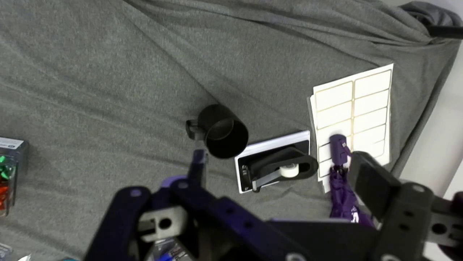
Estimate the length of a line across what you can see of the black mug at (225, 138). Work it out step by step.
True span: about 11.2 cm
Endpoints: (199, 114), (240, 152)
Apparent span = sqrt((240 - 199)^2 + (152 - 114)^2) = 56 px
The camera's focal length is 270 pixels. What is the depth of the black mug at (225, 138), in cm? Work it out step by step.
Distance from the camera = focal length * true span / apparent span = 270 * 11.2 / 56 = 54.0 cm
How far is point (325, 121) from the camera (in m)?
0.63
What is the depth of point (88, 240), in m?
0.60
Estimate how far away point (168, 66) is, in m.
0.49
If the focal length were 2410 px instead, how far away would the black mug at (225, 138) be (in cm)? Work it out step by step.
Distance from the camera = focal length * true span / apparent span = 2410 * 11.2 / 56 = 482.0 cm
